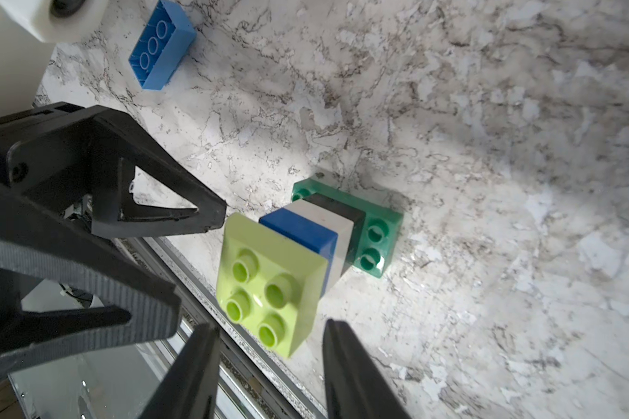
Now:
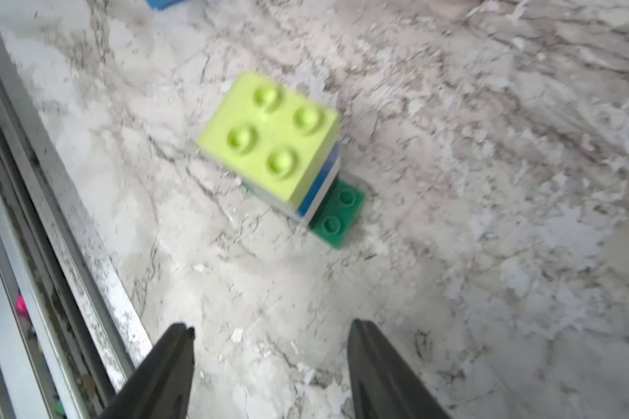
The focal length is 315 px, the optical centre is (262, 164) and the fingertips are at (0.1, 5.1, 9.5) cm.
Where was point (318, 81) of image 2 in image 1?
[317, 99]
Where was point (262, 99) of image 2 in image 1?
[243, 271]
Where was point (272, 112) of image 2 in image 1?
[251, 282]
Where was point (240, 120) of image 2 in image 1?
[234, 286]
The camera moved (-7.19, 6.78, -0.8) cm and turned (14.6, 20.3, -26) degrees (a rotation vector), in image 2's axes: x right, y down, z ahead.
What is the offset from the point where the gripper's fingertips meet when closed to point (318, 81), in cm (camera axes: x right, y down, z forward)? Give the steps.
Match in image 1: (317, 99)
Lens distortion: small
Corrected for the turn = (317, 99) rotated by (-14.6, -20.3, 26) degrees = (212, 183)
Parallax in x = 212 - 318 = -106 px
Pixels from centre = 212 - 262 = -50 px
Depth = (focal length · move right - pixels from centre · move ahead) / parallax = (315 · (-7.19) - (-50) · (-0.8)) / (-106) = (-2264.85 - 40) / (-106) = -2304.85 / (-106) = 21.7 cm
Right of the camera ≈ 3.9 cm
Down from the camera ≈ -5.3 cm
From the fingertips = (right, down, depth) - fingertips = (3.9, -5.3, 21.7) - (0.1, 5.1, 9.5) = (3.8, -10.4, 12.2) cm
Between the fingers? no
